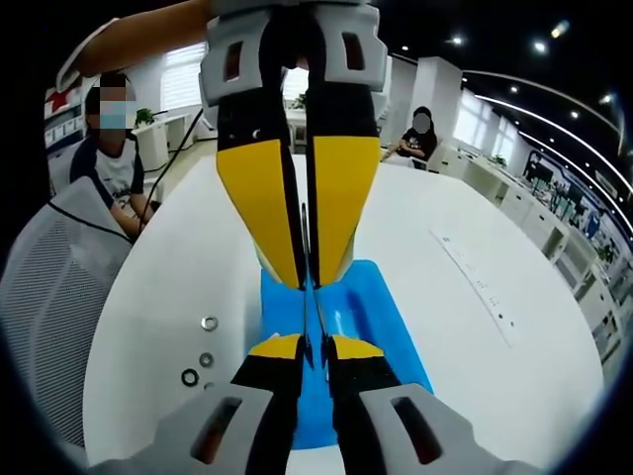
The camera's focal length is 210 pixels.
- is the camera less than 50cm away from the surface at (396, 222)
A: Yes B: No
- A
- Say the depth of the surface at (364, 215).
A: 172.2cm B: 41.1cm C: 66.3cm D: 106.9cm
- B
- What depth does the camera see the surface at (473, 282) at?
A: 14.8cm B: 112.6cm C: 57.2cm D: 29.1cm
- D
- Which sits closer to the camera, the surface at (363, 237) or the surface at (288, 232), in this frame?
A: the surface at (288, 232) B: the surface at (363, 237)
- A
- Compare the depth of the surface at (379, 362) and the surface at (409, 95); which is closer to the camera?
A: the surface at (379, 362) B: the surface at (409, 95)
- A
